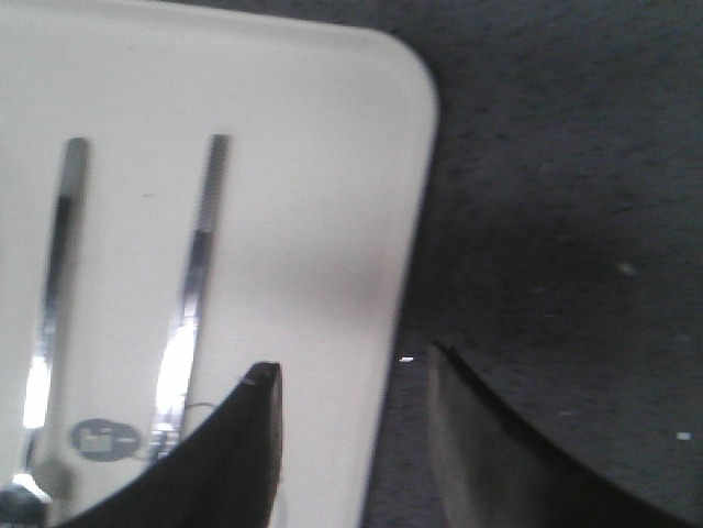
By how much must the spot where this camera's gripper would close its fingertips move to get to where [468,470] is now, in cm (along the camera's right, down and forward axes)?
(1.6, 0.3, -2.9)

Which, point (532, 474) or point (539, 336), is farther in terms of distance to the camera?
point (539, 336)

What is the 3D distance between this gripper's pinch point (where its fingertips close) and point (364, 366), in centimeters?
11.4

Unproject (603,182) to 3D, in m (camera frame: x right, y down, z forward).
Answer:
(0.108, -0.029, 0.231)

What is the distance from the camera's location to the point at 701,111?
0.230m

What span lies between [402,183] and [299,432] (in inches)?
4.51

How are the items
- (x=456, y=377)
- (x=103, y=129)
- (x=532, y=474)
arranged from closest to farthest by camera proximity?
(x=532, y=474)
(x=456, y=377)
(x=103, y=129)

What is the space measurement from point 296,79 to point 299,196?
0.048 meters

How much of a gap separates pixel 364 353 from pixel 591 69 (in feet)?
0.502

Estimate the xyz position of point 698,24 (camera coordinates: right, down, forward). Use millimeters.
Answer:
(147, -95, 229)

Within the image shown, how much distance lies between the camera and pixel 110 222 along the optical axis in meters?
0.227

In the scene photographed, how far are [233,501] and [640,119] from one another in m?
0.227

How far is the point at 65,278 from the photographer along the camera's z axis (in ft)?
0.747

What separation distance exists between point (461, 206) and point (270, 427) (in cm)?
15.4

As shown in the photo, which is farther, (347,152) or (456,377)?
(347,152)

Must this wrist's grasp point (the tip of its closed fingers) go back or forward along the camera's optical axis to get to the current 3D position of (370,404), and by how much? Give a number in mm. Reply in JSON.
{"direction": "forward", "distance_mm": 115}

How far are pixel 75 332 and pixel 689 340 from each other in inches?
10.26

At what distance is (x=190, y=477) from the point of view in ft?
0.239

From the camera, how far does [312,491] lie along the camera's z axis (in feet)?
0.764

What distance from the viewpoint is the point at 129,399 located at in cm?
23.1

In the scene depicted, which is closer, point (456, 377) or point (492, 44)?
point (456, 377)

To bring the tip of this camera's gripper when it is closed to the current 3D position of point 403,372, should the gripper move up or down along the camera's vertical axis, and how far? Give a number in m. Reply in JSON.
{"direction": "down", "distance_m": 0.020}

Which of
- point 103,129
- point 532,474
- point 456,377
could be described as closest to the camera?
point 532,474

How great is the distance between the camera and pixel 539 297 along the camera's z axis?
232 millimetres

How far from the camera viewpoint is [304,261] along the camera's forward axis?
0.229 meters

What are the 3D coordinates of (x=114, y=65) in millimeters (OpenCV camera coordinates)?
(-96, -76, 225)

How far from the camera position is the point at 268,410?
0.321 feet
